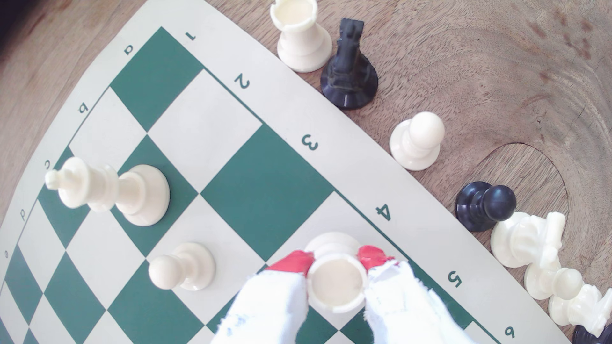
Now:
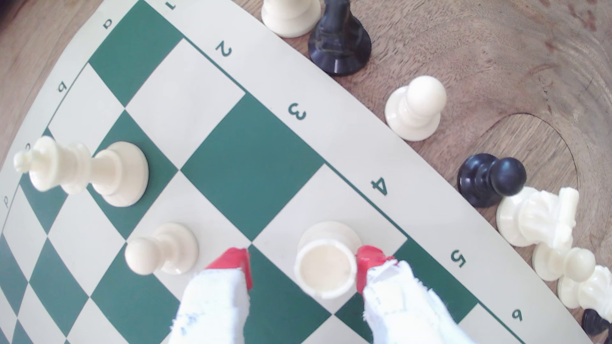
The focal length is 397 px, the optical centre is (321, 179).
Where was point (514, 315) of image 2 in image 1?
[507, 332]
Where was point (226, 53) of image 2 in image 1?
[244, 85]
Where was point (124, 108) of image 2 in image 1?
[146, 133]
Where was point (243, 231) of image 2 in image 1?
[258, 251]
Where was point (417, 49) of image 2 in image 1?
[420, 84]
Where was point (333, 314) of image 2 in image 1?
[339, 330]
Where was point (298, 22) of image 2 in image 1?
[312, 58]
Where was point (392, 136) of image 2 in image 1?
[395, 166]
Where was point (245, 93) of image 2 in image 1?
[262, 124]
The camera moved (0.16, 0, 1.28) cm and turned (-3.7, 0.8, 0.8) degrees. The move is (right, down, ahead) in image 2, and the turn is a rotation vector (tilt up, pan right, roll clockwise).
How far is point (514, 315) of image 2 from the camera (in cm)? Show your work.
Match in image 1: (507, 332)
Lens distortion: too large to triangulate
Depth by eye ≈ 12.4 cm
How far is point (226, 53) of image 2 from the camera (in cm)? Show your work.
Match in image 1: (244, 85)
Lens distortion: too large to triangulate
Depth by eye ≈ 13.5 cm
